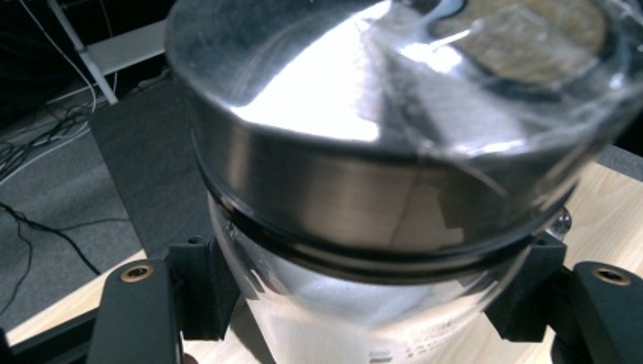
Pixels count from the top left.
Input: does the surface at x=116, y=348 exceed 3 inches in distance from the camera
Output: no
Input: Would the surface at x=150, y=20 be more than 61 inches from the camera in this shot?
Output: yes
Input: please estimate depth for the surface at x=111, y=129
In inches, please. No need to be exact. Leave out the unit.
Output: 9
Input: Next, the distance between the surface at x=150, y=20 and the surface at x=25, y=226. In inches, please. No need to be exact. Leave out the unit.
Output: 59
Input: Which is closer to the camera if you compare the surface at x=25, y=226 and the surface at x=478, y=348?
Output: surface at x=478, y=348
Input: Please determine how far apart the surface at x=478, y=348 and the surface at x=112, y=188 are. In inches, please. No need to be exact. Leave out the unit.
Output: 65
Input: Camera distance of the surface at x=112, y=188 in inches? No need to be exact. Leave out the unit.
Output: 60
